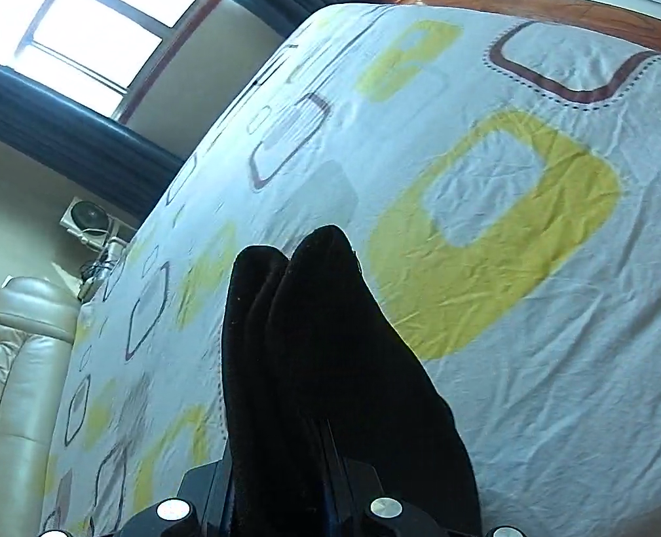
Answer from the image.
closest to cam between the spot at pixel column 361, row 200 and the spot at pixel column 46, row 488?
the spot at pixel column 361, row 200
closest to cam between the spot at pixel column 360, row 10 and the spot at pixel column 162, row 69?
the spot at pixel column 360, row 10
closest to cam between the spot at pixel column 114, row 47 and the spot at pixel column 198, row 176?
the spot at pixel column 198, row 176
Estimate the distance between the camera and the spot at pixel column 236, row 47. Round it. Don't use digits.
two hundred sixty-eight centimetres
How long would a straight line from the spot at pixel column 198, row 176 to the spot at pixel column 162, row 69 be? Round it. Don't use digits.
two hundred three centimetres
